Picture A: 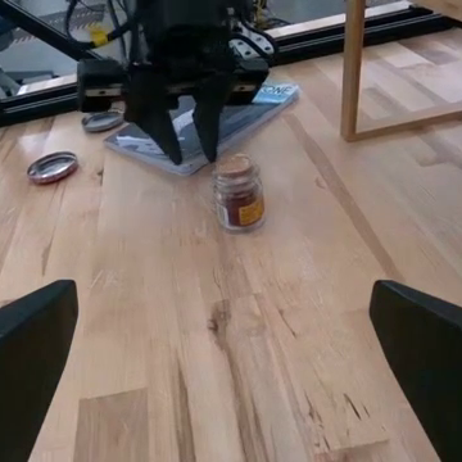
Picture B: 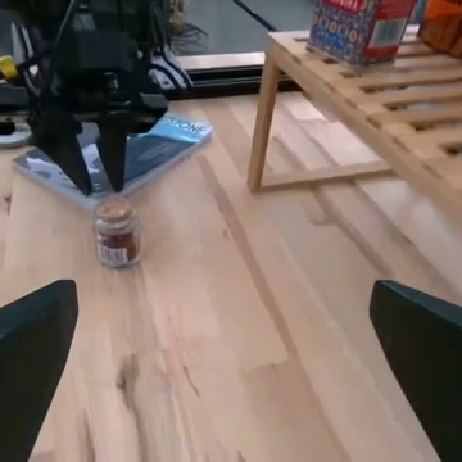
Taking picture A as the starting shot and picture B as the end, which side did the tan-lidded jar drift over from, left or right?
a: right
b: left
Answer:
a
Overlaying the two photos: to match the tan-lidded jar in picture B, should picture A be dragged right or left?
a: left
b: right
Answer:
a
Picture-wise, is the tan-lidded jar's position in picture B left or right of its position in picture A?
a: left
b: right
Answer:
a
